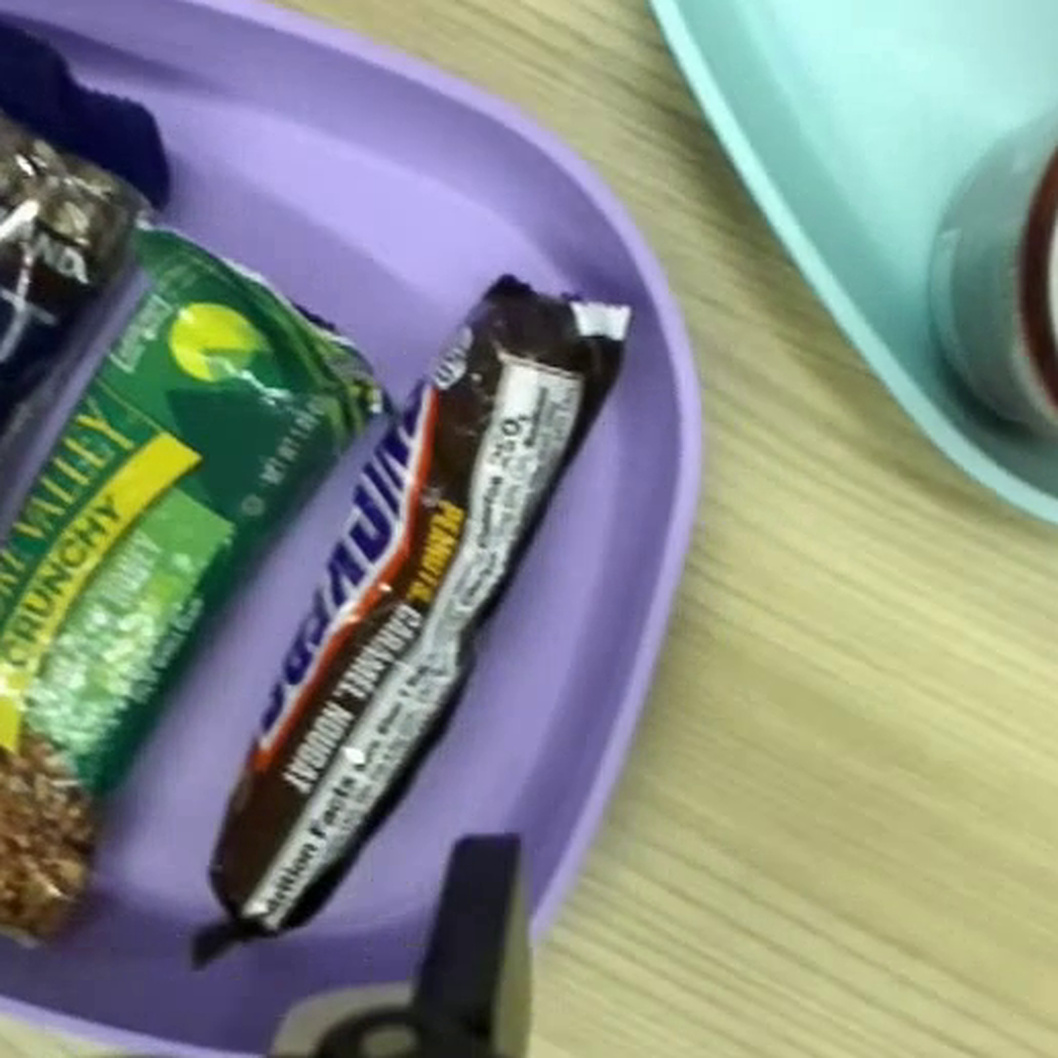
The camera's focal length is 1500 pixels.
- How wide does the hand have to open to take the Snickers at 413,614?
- 2.9 centimeters
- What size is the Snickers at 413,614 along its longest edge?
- 12.6 centimeters
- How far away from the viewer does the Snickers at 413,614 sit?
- 26.2 centimeters
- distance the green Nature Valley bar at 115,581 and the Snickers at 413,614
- 5.2 centimeters
